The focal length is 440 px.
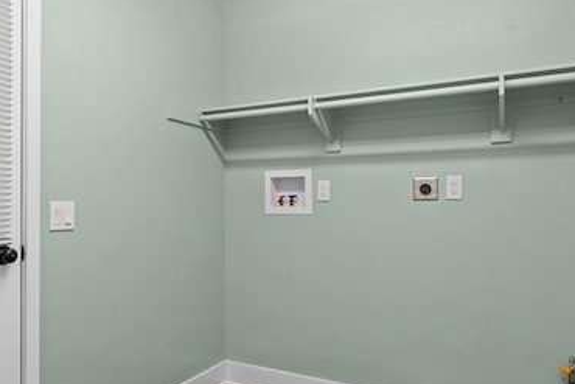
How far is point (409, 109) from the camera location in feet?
7.86

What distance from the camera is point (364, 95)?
7.70 ft

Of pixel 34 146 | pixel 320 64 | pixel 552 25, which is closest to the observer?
pixel 34 146

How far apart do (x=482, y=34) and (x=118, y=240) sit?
2.01 metres

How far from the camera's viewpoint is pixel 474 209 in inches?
89.7

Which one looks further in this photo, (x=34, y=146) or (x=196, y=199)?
(x=196, y=199)

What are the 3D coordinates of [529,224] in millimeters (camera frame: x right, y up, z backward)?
(1097, -154, -2194)

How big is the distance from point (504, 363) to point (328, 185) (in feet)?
3.96

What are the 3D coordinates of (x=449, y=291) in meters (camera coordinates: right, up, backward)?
(0.79, -0.50, -2.32)

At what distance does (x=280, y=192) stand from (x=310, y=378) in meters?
1.10

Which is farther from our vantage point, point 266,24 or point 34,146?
point 266,24

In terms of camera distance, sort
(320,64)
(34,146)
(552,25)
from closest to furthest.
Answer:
(34,146) → (552,25) → (320,64)

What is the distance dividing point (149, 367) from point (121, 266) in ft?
1.90

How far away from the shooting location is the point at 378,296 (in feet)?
8.04

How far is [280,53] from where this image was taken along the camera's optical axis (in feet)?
8.92

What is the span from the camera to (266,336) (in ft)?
8.88

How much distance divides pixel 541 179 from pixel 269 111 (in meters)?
1.34

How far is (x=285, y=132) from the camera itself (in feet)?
8.77

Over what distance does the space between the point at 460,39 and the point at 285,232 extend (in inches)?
53.6

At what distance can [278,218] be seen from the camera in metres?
2.68

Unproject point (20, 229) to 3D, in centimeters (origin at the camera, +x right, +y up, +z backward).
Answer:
(-101, -14, -156)

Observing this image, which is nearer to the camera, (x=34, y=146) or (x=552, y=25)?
(x=34, y=146)

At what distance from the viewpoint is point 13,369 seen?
5.01 ft
